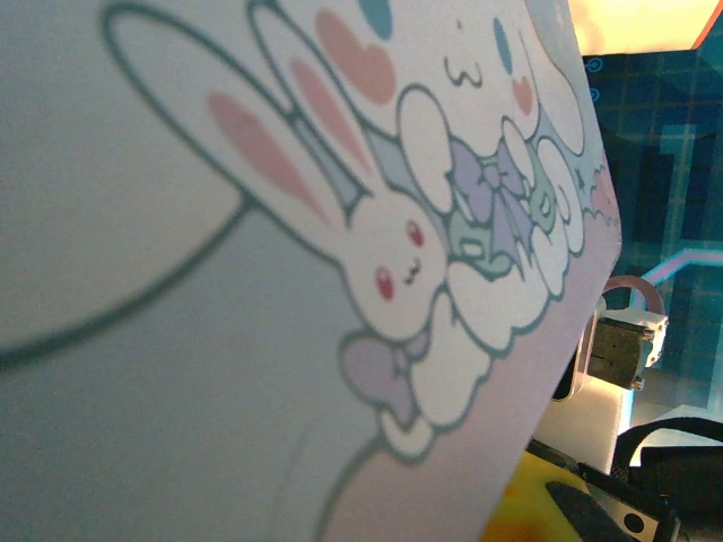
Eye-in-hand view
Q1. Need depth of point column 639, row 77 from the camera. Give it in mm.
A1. It's about 523 mm away.

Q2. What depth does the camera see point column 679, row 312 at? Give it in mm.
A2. Around 530 mm.

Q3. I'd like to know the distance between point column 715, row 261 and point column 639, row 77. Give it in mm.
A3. About 236 mm, straight-line.

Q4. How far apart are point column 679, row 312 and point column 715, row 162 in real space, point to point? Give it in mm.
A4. Best guess: 179 mm.

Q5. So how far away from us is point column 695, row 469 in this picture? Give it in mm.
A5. Estimated at 199 mm.

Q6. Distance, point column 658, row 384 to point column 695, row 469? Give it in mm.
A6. Best guess: 416 mm.

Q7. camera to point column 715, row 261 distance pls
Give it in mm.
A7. The camera is 510 mm from point column 715, row 261.

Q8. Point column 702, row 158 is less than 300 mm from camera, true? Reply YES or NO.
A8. NO.

